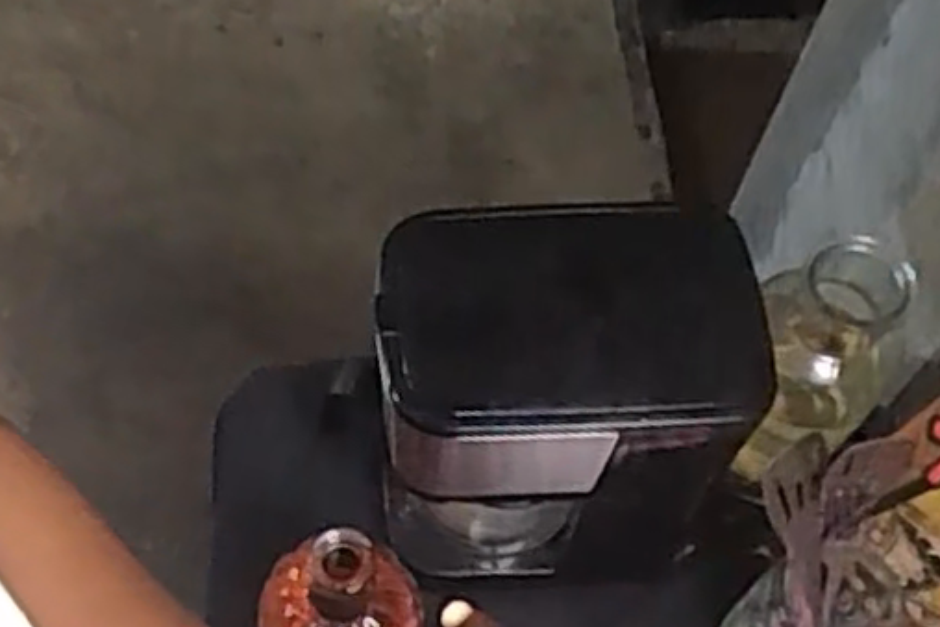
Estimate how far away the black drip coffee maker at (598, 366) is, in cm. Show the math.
Edges: (378, 381), (776, 381)
Real size ~ 24.5 cm
Size in pixels = 776 - 378 = 398 px
Focal length ~ 1180 px
Depth = focal length * real size / size in pixels = 1180 * 24.5 / 398 = 72.6 cm
